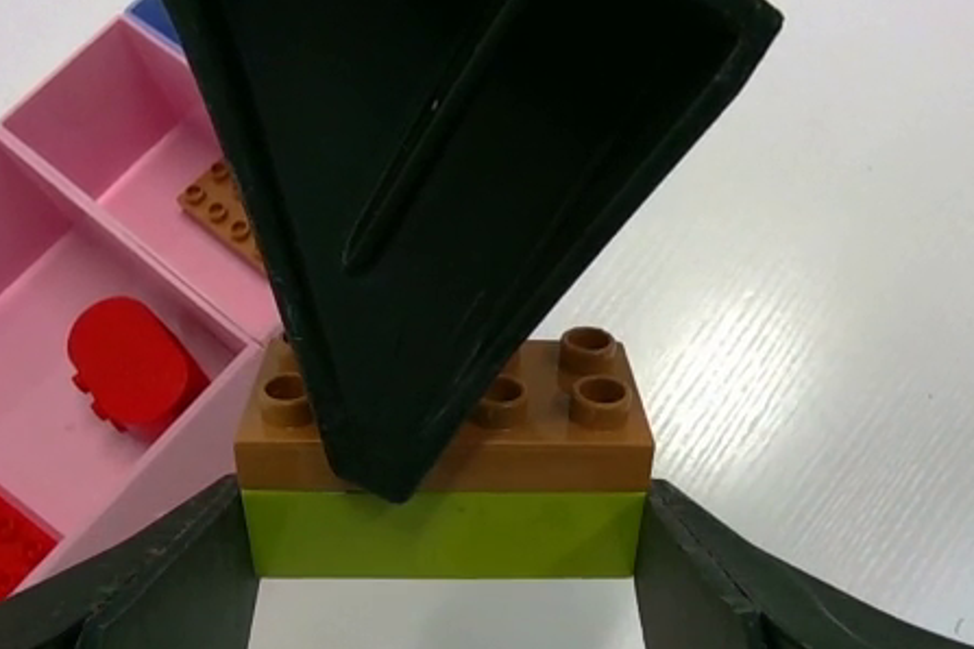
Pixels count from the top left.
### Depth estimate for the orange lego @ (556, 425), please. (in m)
The orange lego @ (556, 425) sits about 0.134 m away.

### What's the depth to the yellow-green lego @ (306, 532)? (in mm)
Close to 136 mm.

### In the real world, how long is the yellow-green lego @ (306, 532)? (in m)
Looks like 0.062 m.

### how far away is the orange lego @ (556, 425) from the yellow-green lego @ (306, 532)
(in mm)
Estimated: 43 mm.

